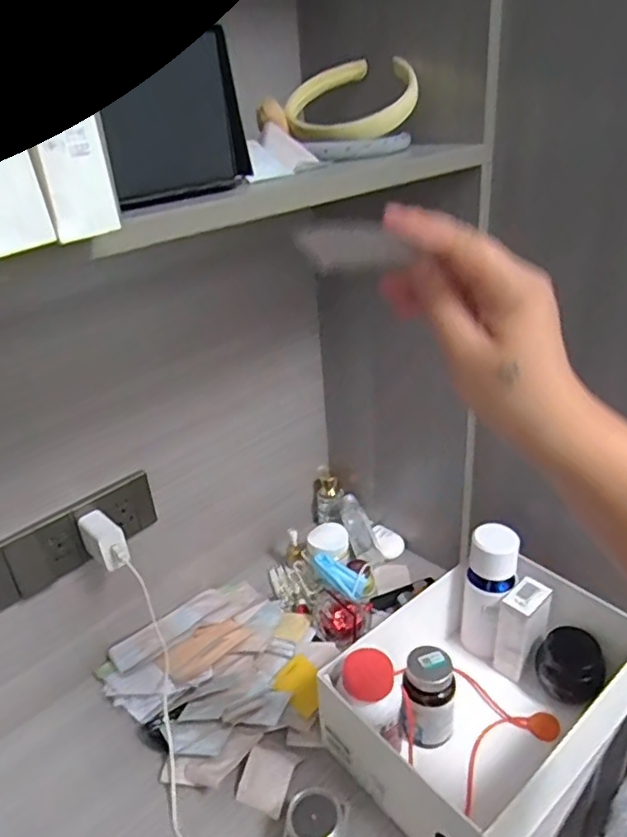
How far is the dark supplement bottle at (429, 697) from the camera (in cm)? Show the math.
Edge pixels: (429, 645), (429, 749)
True size ≈ 11.0 cm
Apparent size = 749 - 645 = 104 px
Focal length ≈ 610 px
Depth = focal length · true size / apparent size = 610 · 11.0 / 104 = 64.5 cm
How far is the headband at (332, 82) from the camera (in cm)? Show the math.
Edge pixels: (284, 105), (419, 95)
True size ≈ 13.4 cm
Apparent size = √((419 - 284)² + (105 - 95)²) = 135 px
Depth = focal length · true size / apparent size = 610 · 13.4 / 135 = 60.5 cm
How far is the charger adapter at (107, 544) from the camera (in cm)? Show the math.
Edge pixels: (89, 512), (118, 569)
True size ≈ 7.2 cm
Apparent size = √((118 - 89)² + (569 - 512)²) = 64 px
Depth = focal length · true size / apparent size = 610 · 7.2 / 64 = 68.6 cm
